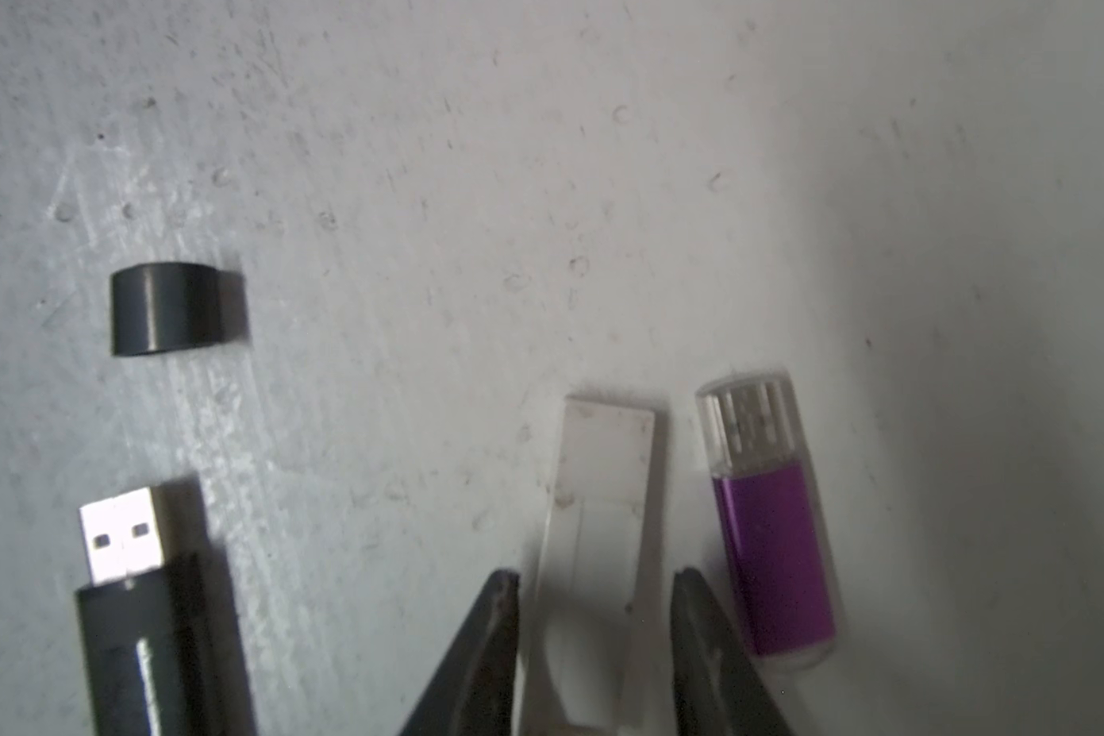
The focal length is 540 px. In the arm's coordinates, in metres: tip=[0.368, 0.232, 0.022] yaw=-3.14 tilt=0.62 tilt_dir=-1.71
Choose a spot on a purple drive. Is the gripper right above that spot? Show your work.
Purple drive: pixel (750, 422)
Where the gripper would land: (595, 589)
Error right in the image ≈ 0.029 m
Error up in the image ≈ 0.029 m
Image right, in the arm's axes = (cos(yaw), sin(yaw)) = (cos(-3.14), sin(-3.14)) = (-1.000, -0.002)
Image up, in the arm's axes = (-sin(yaw), cos(yaw)) = (0.002, -1.000)
Move = error right × image right + error up × image up = 0.029 × (-1.000, -0.002) + 0.029 × (0.002, -1.000) = (-0.029, -0.029) m
Target = tip + move = (0.368, 0.232) + (-0.029, -0.029) = (0.339, 0.203) m
Distance to move = √((-0.029)² + (-0.029)²) = 0.041 m
Lined up (within 0.02 m)? 0.041 ≥ 0.02, so no
